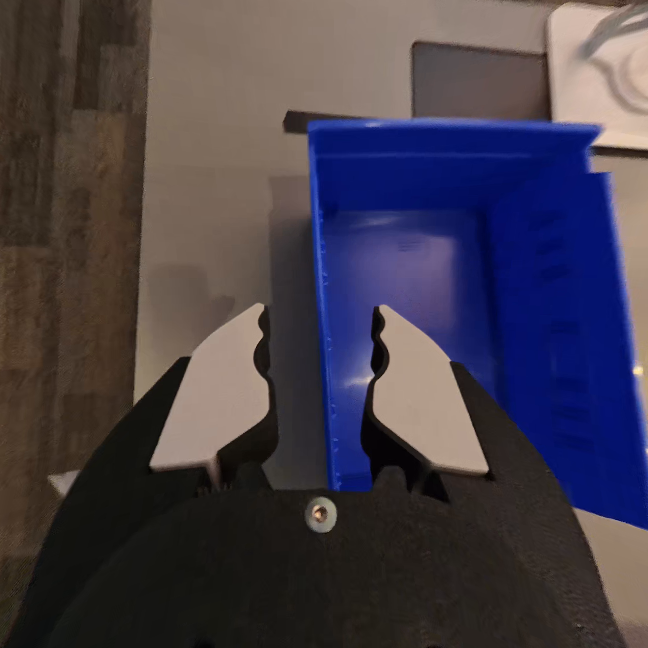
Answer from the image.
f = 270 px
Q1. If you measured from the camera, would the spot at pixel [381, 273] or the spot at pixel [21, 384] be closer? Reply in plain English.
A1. The spot at pixel [381, 273], I think.

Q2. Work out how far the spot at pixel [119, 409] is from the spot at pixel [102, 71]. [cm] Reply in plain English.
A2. Just about 121.9 centimetres.

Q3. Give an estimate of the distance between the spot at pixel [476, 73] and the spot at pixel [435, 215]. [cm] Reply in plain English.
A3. 17.5 centimetres

